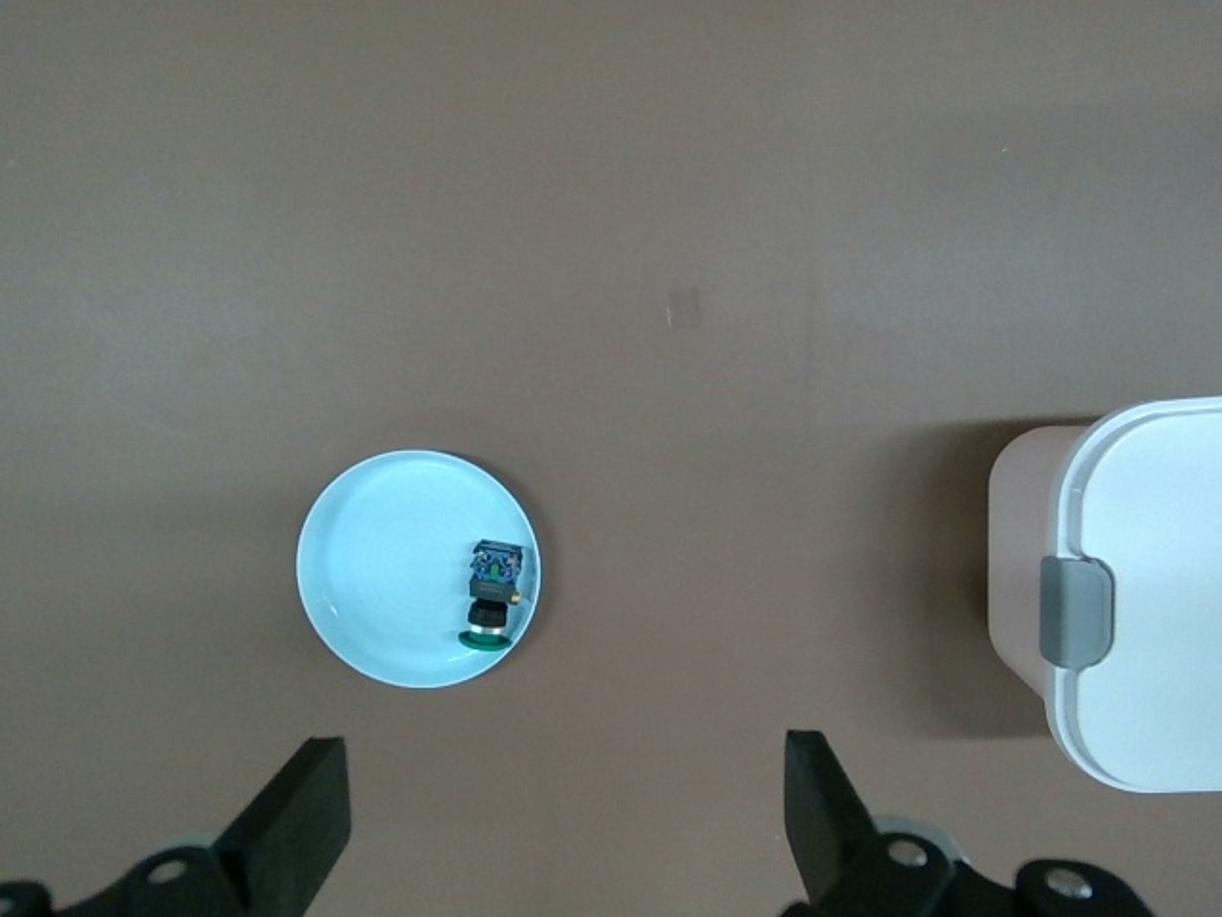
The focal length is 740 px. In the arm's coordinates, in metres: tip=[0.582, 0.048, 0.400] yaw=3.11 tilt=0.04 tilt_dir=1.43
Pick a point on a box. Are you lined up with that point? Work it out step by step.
Box: pixel (1144, 591)
Where the gripper would land: (606, 481)
Offset right in the image ≈ 0.316 m
Offset up in the image ≈ -0.048 m
Image right, in the arm's axes = (cos(yaw), sin(yaw)) = (cos(3.11), sin(3.11)) = (-1.000, 0.032)
Image up, in the arm's axes = (-sin(yaw), cos(yaw)) = (-0.032, -1.000)
Move = offset right · image right + offset up · image up = 0.316 · (-1.000, 0.032) + (-0.048) · (-0.032, -1.000) = (-0.314, 0.058) m
Goal = tip + move = (0.582, 0.048) + (-0.314, 0.058) = (0.268, 0.106) m
Length of the move = √((-0.314)² + 0.058²) = 0.319 m
Lined up (within 0.02 m)? 0.319 ≥ 0.02, so no
